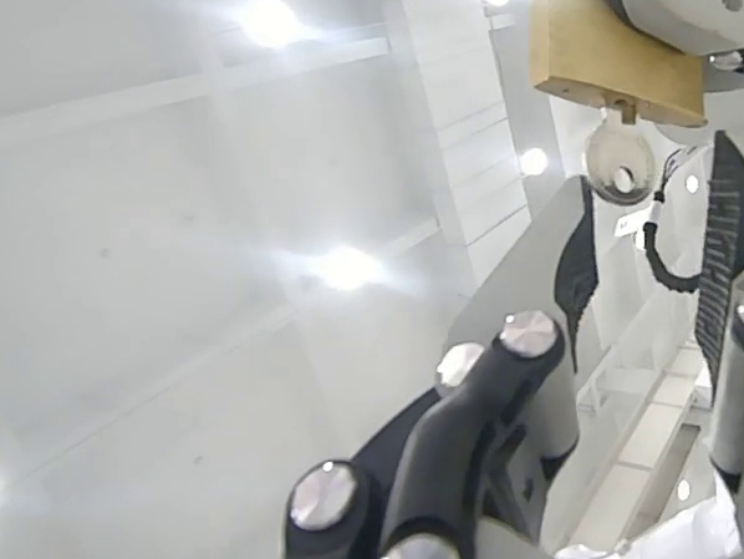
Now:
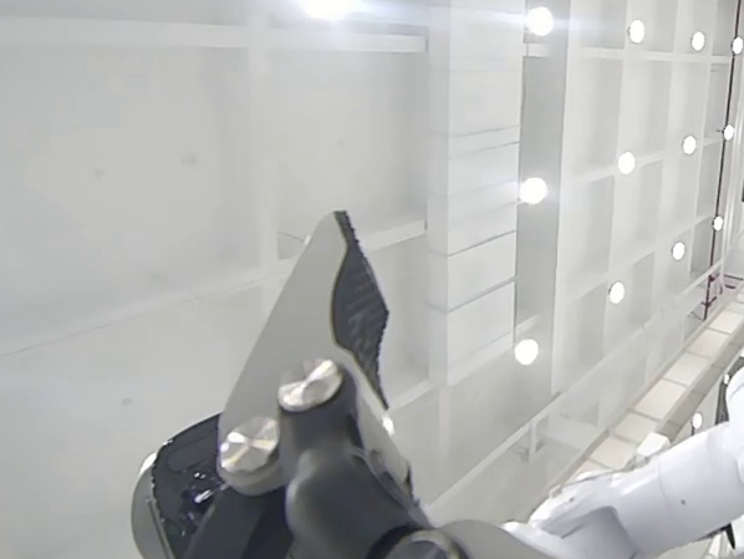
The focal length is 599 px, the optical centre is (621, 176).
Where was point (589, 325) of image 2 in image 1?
[622, 276]
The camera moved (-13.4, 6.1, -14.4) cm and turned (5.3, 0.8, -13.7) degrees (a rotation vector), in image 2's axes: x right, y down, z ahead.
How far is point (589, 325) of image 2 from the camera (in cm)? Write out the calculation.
Match in image 1: (622, 276)
Lens distortion: small
Corrected for the turn = (622, 276) rotated by (-5.3, -0.8, 13.7) degrees = (583, 330)
Parallax in x = 583 - 589 = -6 px, too small to triangulate
Depth ≈ 558.3 cm
